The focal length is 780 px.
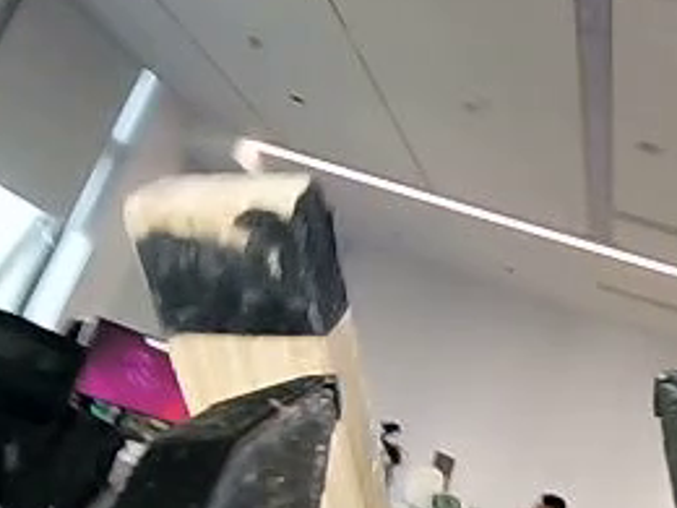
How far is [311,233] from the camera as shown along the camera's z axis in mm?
139

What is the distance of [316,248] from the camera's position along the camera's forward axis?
140 mm

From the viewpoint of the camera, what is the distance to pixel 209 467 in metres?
0.071

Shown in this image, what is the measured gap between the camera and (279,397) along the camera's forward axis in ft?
0.289
